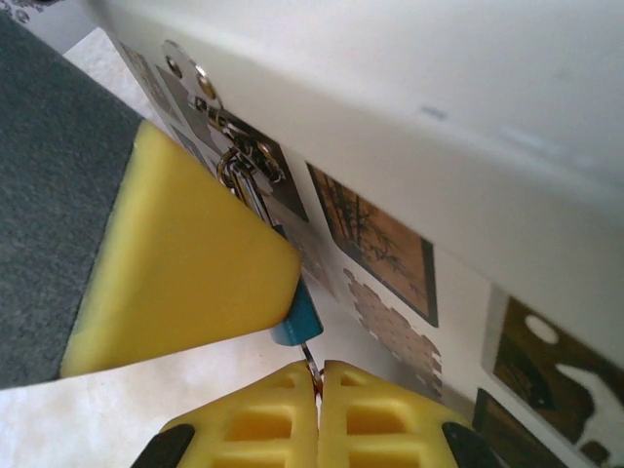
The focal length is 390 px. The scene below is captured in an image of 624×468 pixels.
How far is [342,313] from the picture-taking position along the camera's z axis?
0.453 ft

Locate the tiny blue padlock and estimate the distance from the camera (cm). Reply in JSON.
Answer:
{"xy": [295, 318], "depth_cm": 8.2}

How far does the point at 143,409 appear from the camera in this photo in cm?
14.5

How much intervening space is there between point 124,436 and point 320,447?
0.117 metres

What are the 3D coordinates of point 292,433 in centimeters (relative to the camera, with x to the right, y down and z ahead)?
(-0.3, 3.2, 6.2)

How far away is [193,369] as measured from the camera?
148 mm

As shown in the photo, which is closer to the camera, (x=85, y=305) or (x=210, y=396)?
(x=85, y=305)

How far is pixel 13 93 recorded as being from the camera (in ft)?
0.157

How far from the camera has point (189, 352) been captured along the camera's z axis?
153mm

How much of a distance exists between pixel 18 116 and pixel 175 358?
12.5cm

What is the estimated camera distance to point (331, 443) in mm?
59

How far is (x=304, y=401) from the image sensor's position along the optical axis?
0.071m

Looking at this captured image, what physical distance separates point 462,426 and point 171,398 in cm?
11.6

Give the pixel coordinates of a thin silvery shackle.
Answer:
(239, 185)

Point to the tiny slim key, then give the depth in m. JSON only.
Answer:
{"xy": [312, 369], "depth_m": 0.086}

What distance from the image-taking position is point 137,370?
15.7cm

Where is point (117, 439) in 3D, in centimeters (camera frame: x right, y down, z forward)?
(-7.3, 7.5, 14.2)

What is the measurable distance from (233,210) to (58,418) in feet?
0.507

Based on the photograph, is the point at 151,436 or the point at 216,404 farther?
the point at 151,436

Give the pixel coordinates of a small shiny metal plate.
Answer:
(180, 66)

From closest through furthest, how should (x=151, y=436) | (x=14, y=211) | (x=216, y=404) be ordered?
(x=14, y=211)
(x=216, y=404)
(x=151, y=436)
